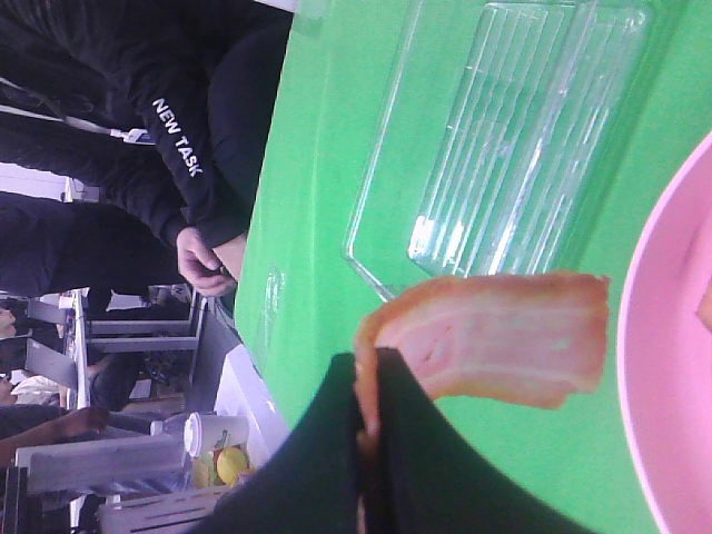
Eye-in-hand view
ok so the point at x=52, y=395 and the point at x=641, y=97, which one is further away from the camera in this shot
point at x=52, y=395
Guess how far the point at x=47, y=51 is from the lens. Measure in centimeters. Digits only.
79
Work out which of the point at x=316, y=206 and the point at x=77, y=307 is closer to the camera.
point at x=316, y=206
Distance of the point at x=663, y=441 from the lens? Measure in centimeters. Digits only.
20
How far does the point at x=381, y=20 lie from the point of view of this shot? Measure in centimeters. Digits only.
46
